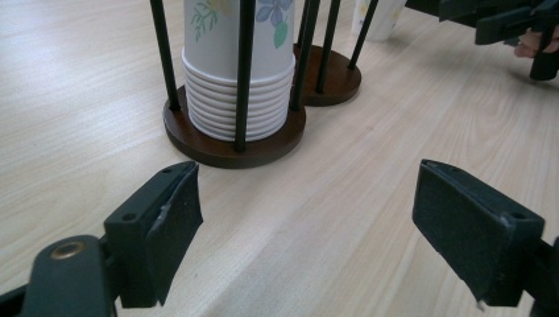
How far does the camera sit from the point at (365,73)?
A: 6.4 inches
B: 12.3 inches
B

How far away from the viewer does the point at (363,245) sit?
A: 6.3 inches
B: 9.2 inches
A

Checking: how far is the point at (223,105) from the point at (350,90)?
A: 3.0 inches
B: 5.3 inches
B

